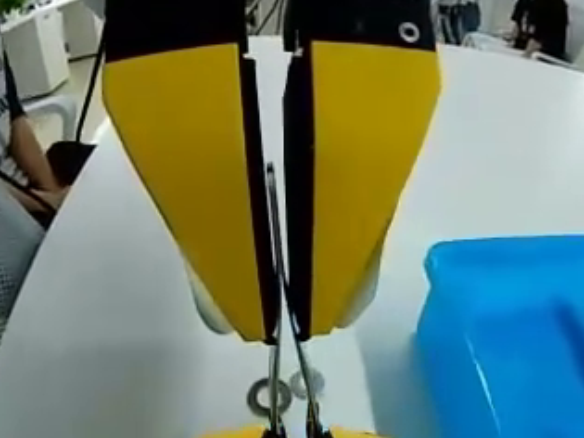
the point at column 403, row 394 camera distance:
15.7 centimetres
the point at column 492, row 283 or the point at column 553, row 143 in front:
the point at column 492, row 283
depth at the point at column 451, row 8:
192.8 centimetres
